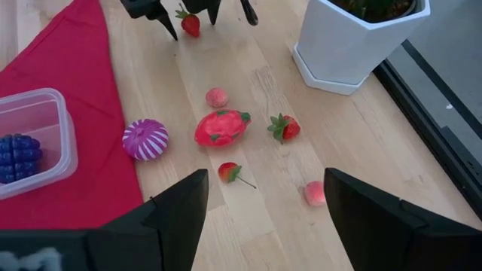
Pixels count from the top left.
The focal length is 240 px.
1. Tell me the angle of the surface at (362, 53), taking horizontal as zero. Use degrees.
82 degrees
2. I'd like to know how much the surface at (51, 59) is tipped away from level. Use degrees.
1 degree
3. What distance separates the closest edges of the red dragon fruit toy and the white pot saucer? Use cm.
11.8 cm
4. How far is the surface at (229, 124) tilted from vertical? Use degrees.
67 degrees
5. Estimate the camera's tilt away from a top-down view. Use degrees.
24 degrees
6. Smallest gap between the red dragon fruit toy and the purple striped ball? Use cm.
3.5 cm
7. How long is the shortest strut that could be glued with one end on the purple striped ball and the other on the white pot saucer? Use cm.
22.0 cm
